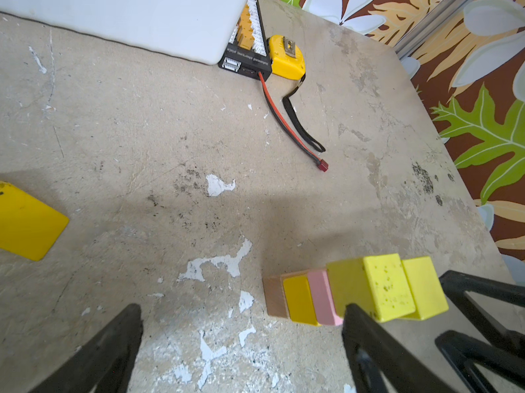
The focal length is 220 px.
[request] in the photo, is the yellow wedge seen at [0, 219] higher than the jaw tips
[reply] Yes
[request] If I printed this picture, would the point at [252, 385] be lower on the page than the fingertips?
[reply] Yes
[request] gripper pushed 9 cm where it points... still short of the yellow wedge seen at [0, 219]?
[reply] No
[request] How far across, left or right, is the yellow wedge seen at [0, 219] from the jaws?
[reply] Left: 0.132 m
